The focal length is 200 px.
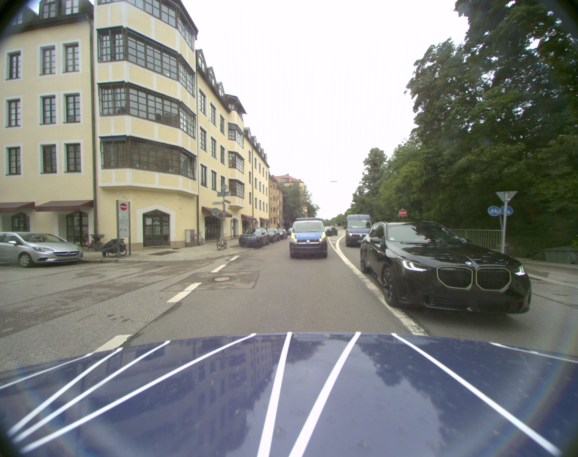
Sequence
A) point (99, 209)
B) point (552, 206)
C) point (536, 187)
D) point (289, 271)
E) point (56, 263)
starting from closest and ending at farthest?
point (289, 271) → point (56, 263) → point (552, 206) → point (536, 187) → point (99, 209)

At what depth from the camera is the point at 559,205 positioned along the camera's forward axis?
10.1 m

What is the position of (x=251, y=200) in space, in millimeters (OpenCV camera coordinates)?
(-6071, -4735, 31902)

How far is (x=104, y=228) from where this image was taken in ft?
42.0

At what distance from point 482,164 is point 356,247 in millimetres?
9014

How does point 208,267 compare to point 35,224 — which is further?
point 35,224

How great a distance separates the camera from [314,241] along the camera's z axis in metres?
9.79

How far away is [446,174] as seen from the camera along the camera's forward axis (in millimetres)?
12953

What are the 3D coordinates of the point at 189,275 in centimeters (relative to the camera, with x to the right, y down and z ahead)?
(-367, 163, 738)

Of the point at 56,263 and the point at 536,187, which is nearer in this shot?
the point at 56,263

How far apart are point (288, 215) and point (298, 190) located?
9.86 m

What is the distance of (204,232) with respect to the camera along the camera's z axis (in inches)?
693

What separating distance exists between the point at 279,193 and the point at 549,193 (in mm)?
51763

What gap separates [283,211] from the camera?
65.0m

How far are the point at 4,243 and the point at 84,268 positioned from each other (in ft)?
10.4

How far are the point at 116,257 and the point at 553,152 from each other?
22172 millimetres

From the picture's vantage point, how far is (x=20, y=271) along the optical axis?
8285 millimetres

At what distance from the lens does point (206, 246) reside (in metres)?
17.1

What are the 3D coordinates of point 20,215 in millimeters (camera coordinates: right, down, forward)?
(-18626, -1042, 14017)

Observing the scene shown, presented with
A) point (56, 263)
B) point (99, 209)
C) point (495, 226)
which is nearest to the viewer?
point (56, 263)

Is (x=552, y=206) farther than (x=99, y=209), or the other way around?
(x=99, y=209)

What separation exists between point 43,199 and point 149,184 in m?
7.27

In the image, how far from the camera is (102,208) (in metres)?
12.8
